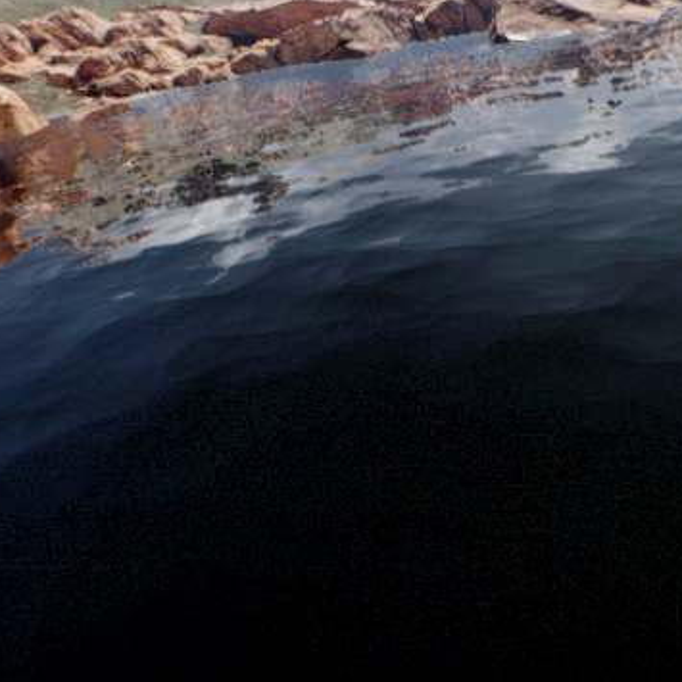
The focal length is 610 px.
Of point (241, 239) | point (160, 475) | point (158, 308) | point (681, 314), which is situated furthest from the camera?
point (241, 239)

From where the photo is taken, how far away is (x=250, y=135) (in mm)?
71520

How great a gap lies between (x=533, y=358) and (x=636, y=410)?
4.77 m

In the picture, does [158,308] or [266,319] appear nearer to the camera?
[266,319]

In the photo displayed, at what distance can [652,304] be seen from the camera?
24680 mm

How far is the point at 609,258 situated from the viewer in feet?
95.1

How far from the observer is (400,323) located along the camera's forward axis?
27.6m

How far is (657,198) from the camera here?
3430cm

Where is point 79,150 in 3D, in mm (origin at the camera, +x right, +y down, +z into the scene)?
(-31389, -23322, 80136)

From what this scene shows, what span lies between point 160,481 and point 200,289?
15.7 meters

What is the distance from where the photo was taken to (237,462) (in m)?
21.7

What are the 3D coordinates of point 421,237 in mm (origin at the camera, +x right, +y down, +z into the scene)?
(4832, -6158, 35999)

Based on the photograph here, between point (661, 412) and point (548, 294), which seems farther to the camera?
point (548, 294)

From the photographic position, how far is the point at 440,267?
31778 millimetres

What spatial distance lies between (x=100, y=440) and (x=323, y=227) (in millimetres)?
20897

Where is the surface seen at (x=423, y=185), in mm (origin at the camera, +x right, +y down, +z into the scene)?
(6139, -11472, 44637)

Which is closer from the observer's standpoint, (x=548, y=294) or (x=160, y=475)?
(x=160, y=475)

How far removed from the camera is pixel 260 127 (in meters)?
74.9

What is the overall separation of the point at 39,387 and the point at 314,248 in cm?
1603

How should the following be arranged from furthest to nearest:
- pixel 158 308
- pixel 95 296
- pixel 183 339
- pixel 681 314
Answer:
pixel 95 296 > pixel 158 308 > pixel 183 339 > pixel 681 314

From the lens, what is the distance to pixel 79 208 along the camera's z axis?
5544 cm

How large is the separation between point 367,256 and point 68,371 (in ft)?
52.0

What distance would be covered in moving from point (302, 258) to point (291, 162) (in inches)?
942
